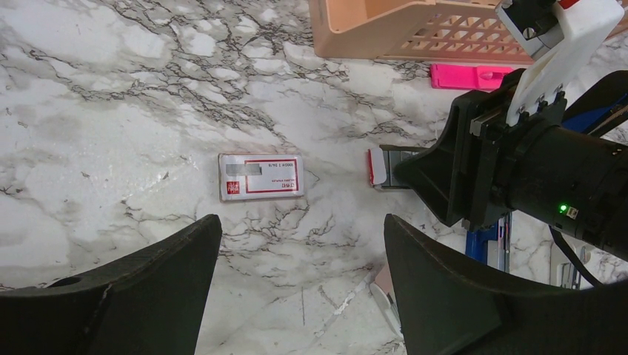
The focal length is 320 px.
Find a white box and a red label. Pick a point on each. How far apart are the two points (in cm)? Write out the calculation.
White box: at (258, 175), depth ≈ 26.0 cm
Red label: at (232, 184), depth ≈ 25.3 cm
Offset in the image plane ≈ 2.0 cm
Depth offset = 26.0 - 25.3 = 0.7 cm
Total distance = sqrt(offset in the image plane^2 + depth offset^2) = sqrt(2.0^2 + 0.7^2) = 2.1 cm
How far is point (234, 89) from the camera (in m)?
0.28
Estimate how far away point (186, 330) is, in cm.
10.9
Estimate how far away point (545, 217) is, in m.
0.18
